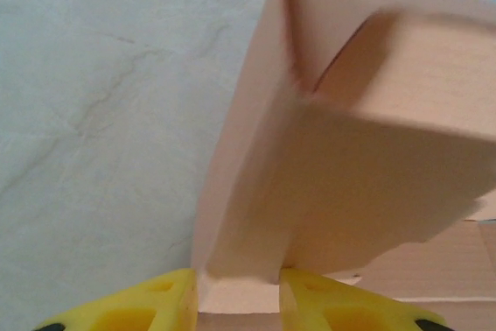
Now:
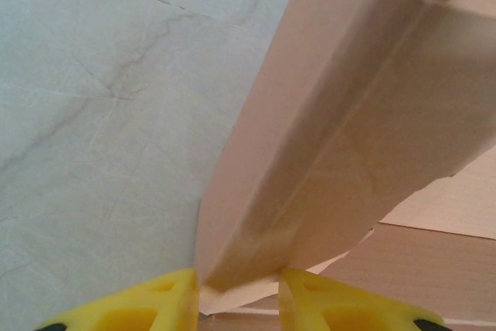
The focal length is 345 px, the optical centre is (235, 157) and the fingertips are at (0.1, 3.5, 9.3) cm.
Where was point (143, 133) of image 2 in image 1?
[109, 167]
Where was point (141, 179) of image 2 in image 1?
[107, 210]
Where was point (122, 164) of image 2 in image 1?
[89, 197]
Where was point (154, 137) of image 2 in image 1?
[119, 170]
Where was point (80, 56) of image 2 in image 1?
[50, 100]
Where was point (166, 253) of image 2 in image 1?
[131, 276]
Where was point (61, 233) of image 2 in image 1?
[33, 265]
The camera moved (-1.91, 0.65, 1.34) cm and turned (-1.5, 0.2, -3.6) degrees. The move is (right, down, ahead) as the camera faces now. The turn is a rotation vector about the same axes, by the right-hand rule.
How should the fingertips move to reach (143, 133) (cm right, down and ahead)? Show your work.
Match in image 1: (109, 167)
Lens distortion: small
Corrected for the turn = (109, 167) rotated by (1.5, -0.2, 3.6) degrees = (108, 150)
Shift in x = 108 − 143 = -35 px
Pixels from centre = 108 − 235 = -127 px
Depth = (focal length × move right − pixels from centre × move ahead) / shift = (345 × (-1.91) − (-127) × 1.34) / (-35) = (-658.95 − (-170.18)) / (-35) = -488.77 / (-35) = 14.0 cm
Right of the camera = (x − centre x) × depth / focal length = (143 − 235) × 14.0 / 345 = -3.7 cm
Down from the camera = (y − centre y) × depth / focal length = (133 − 157) × 14.0 / 345 = -1.0 cm
From the fingertips = (right, down, depth) − fingertips = (-3.7, -1.0, 14.0) − (0.1, 3.5, 9.3) = (-3.8, -4.5, 4.7) cm
Between the fingers? no
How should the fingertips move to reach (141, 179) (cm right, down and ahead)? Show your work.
Match in image 1: (107, 210)
Lens distortion: small
Corrected for the turn = (107, 210) rotated by (1.5, -0.2, 3.6) degrees = (103, 193)
Shift in x = 103 − 141 = -38 px
Pixels from centre = 103 − 235 = -132 px
Depth = (focal length × move right − pixels from centre × move ahead) / shift = (345 × (-1.91) − (-132) × 1.34) / (-38) = (-658.95 − (-176.88)) / (-38) = -482.07 / (-38) = 12.7 cm
Right of the camera = (x − centre x) × depth / focal length = (141 − 235) × 12.7 / 345 = -3.5 cm
Down from the camera = (y − centre y) × depth / focal length = (179 − 157) × 12.7 / 345 = 0.8 cm
From the fingertips = (right, down, depth) − fingertips = (-3.5, 0.8, 12.7) − (0.1, 3.5, 9.3) = (-3.6, -2.7, 3.4) cm
Between the fingers? no
